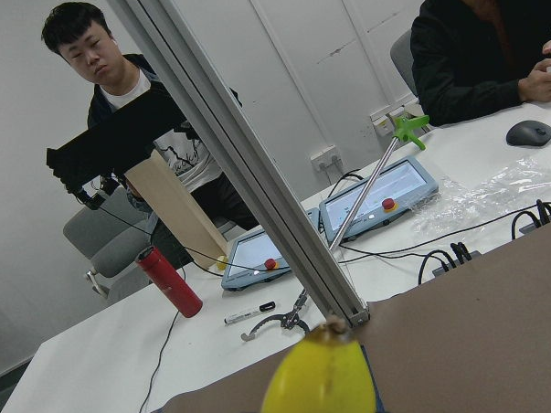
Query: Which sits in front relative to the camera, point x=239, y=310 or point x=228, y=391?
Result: Point x=228, y=391
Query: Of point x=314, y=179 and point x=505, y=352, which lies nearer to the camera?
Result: Point x=505, y=352
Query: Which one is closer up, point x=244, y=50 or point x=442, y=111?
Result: Point x=442, y=111
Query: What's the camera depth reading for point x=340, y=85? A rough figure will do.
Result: 8 ft
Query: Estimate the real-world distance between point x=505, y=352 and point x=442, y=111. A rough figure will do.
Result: 3 ft
